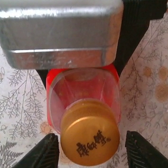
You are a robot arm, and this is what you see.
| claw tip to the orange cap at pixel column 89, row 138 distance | 0.3 inches. |
